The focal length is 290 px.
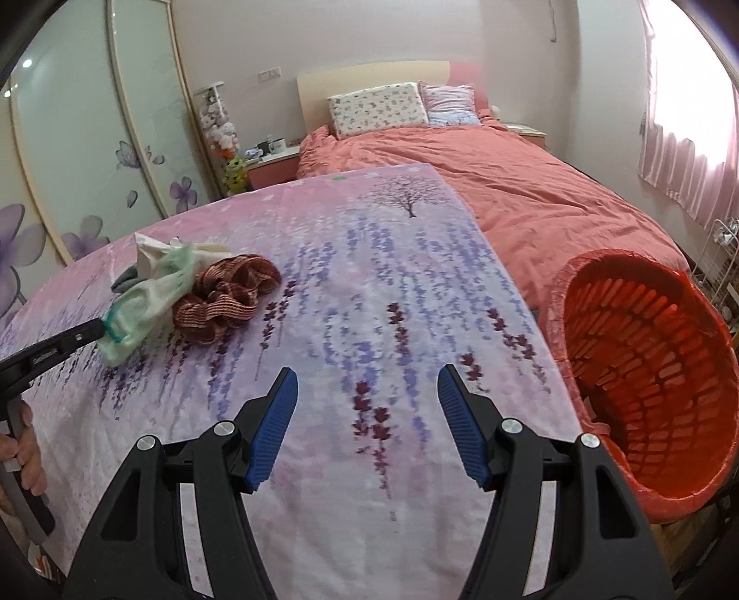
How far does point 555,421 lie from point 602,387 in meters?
0.325

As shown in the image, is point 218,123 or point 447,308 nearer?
point 447,308

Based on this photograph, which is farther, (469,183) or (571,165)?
(571,165)

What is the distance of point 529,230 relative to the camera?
65.2 centimetres

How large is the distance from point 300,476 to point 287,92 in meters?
2.335

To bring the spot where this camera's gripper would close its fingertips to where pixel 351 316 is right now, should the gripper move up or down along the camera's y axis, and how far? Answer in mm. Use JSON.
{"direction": "up", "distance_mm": 26}

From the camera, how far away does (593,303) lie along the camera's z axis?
25.1 centimetres

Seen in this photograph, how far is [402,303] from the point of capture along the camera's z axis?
0.195 metres

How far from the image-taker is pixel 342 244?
0.259 meters

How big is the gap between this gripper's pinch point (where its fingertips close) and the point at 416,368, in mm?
38

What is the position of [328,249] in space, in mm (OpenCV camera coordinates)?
(-38, -48, 257)

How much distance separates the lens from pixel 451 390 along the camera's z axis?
0.100m

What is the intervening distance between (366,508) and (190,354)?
16.6 centimetres

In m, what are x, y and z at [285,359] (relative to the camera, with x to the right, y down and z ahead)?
(-0.053, 0.037, 0.173)

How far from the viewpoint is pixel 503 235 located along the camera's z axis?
65.7cm

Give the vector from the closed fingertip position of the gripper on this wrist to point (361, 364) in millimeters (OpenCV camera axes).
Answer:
(-5, 0, 35)

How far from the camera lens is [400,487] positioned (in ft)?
0.362

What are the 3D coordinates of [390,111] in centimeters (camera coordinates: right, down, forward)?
(14.9, -130.9, 164.2)

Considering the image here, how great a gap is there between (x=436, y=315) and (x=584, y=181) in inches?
51.78

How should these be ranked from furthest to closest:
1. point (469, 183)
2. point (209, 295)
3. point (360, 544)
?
1. point (469, 183)
2. point (209, 295)
3. point (360, 544)

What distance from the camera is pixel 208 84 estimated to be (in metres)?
1.441

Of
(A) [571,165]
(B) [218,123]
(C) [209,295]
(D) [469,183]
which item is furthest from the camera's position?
(A) [571,165]

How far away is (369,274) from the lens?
222 millimetres

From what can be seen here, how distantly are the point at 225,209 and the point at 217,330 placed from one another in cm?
29.1

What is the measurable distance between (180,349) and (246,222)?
0.663ft

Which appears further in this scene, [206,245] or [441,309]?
[206,245]

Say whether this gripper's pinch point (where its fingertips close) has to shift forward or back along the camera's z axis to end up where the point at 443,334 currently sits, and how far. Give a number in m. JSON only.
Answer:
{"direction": "forward", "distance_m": 0.043}
